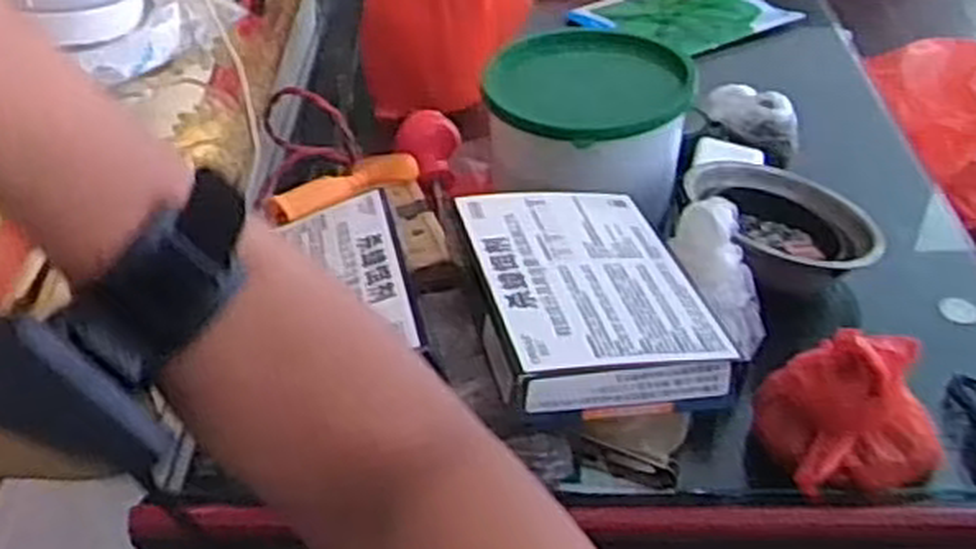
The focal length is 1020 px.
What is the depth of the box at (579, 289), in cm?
54.9
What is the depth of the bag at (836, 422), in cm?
53.2
